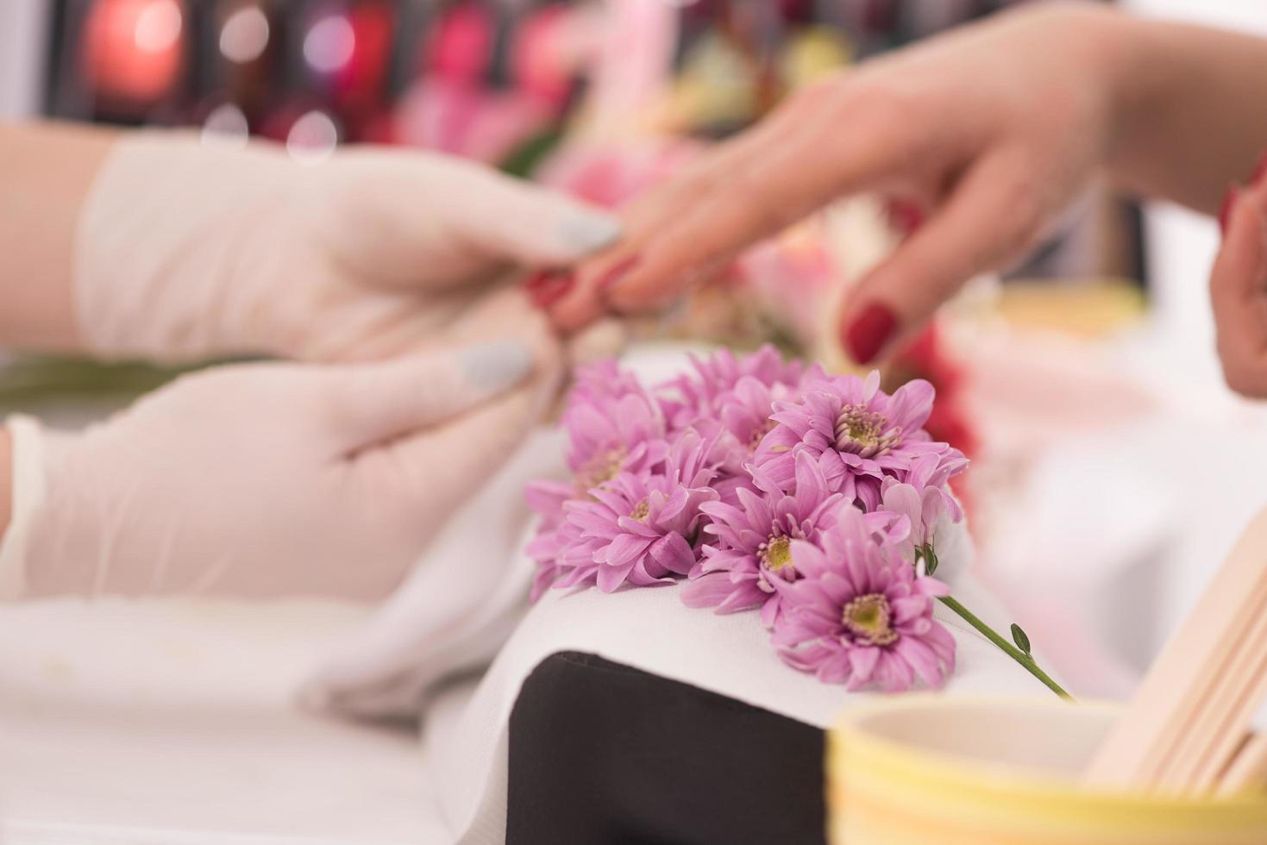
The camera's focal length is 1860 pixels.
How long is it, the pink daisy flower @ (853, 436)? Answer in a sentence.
At full length, the pink daisy flower @ (853, 436) measures close to 47 mm.

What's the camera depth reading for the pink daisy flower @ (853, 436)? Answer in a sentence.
In this image, the depth of the pink daisy flower @ (853, 436) is roughly 439 mm.

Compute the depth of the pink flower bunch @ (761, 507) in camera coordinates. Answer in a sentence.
By my estimate, the pink flower bunch @ (761, 507) is 431 mm from the camera.

